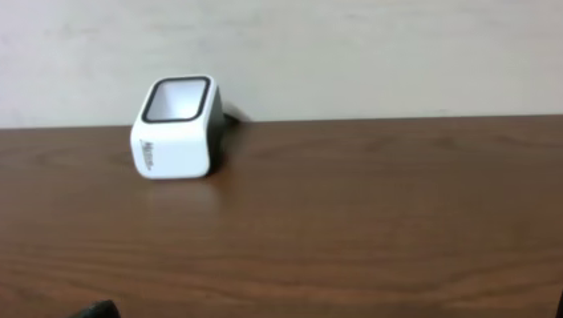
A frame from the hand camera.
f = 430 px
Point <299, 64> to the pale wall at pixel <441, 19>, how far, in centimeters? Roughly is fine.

Approx. 19 cm

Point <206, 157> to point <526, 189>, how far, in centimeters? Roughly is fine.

Approx. 34 cm

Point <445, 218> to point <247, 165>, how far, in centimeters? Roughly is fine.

Approx. 24 cm

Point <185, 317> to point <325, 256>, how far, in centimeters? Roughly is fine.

Approx. 12 cm

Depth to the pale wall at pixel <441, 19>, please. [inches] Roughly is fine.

Approx. 21 in

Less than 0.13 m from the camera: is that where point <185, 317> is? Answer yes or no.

No

